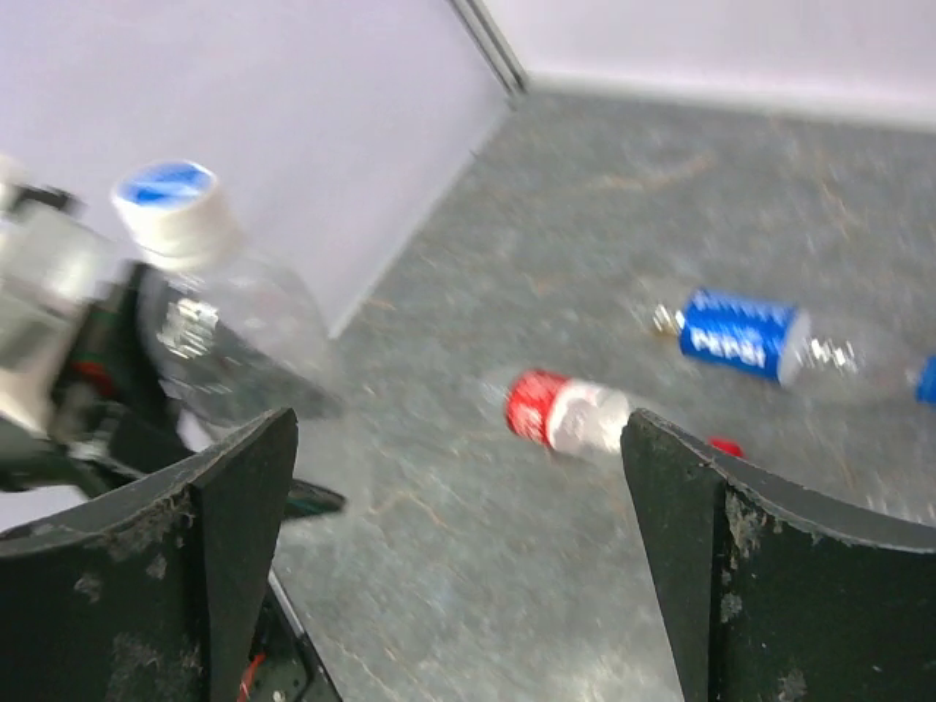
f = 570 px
Prompt: Which is the farther of the blue logo at column 170, row 183 and the red label at column 534, row 391 from the gripper's fingertips?
Response: the red label

Prompt: Which direction, right or left, would a robot push the bottle at column 829, row 357 to get it to the blue logo at column 170, row 183?
Response: left

Prompt: Would getting the blue logo at column 170, row 183 to the bottle at column 829, row 357 involve moving it closer to the camera or farther from the camera?
Response: farther

Prompt: Toward the blue logo at column 170, row 183 in the image: is the bottle at column 829, row 357 moved up or down?
Response: up

